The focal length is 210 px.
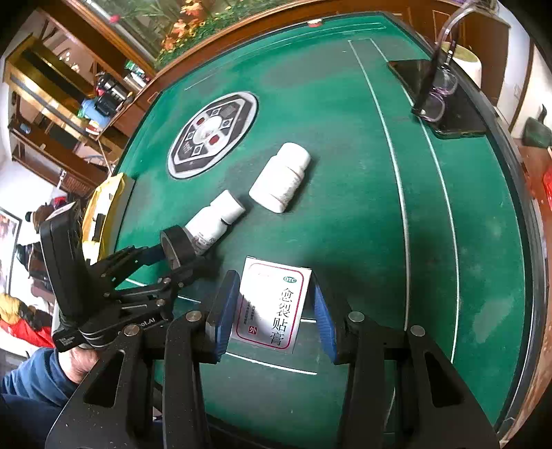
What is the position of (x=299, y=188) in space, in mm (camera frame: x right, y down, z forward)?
(25, -36, 201)

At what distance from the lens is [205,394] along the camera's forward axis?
16.1 centimetres

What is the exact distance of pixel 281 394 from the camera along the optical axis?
0.138 metres

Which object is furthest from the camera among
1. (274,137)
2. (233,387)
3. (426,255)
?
(274,137)

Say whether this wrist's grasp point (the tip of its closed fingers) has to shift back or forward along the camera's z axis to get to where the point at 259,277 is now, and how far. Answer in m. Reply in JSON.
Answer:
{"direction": "back", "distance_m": 0.031}

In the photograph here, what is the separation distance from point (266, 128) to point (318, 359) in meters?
0.260

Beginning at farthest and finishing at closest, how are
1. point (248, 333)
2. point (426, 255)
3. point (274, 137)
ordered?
point (274, 137)
point (426, 255)
point (248, 333)

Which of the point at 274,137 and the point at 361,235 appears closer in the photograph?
the point at 361,235

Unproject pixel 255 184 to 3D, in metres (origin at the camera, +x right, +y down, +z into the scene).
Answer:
(-0.015, -0.037, 0.185)

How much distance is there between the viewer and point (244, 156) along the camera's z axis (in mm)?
251

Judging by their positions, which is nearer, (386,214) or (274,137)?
(386,214)

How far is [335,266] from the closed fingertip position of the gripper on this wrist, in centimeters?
5.8

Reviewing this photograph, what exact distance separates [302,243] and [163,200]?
0.236m

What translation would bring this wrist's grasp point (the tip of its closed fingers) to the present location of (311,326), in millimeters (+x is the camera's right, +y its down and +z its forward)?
(28, 41, 23)

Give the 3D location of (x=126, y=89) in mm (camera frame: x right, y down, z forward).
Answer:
(-1222, -1142, 1183)

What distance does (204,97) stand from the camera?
0.389 metres

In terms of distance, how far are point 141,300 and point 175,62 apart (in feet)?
4.847

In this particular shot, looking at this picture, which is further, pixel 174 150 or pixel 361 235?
pixel 174 150

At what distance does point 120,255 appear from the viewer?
0.194m

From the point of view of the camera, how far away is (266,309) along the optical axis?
0.093m

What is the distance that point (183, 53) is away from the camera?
0.936 m

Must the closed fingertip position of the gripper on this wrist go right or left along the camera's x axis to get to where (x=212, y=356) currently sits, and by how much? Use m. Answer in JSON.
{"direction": "left", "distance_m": 0.022}

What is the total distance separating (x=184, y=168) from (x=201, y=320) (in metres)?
0.286

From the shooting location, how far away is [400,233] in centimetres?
14.7

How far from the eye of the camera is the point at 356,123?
0.199 metres

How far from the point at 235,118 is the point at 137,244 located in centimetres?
25.4

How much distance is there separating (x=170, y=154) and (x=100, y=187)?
26.4cm
